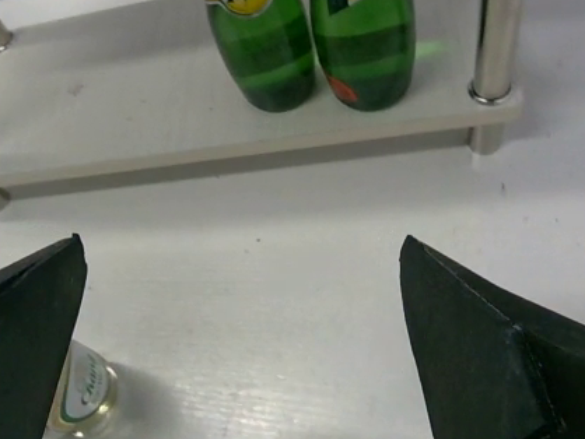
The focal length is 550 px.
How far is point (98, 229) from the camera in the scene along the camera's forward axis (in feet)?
1.61

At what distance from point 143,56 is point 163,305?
0.23 metres

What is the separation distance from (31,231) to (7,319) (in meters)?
0.45

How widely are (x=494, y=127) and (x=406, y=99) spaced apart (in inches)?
2.79

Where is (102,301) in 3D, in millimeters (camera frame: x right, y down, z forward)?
(-159, 68, 454)

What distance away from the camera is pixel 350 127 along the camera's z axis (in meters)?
0.40

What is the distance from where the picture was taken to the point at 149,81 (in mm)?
474

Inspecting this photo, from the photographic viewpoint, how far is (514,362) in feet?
0.28

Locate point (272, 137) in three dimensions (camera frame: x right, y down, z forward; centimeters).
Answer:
(-1.6, -6.2, 41.5)

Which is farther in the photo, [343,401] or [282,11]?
[343,401]

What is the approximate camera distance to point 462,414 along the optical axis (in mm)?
106

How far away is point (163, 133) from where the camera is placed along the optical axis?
0.44m

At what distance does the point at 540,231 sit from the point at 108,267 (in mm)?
345

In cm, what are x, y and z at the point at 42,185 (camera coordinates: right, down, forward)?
(-25.0, -3.4, 53.1)

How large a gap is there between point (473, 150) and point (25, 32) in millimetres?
463

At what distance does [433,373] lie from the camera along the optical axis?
0.408 ft

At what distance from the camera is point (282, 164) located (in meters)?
0.48

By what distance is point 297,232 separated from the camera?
17.54 inches

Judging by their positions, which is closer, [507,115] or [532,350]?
[532,350]

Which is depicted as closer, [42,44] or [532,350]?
[532,350]

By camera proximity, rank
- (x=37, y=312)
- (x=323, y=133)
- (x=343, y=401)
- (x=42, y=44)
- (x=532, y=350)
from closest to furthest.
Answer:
(x=532, y=350) → (x=37, y=312) → (x=343, y=401) → (x=323, y=133) → (x=42, y=44)

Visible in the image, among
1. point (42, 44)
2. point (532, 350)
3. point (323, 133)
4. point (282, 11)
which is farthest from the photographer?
point (42, 44)

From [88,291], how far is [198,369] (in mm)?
126
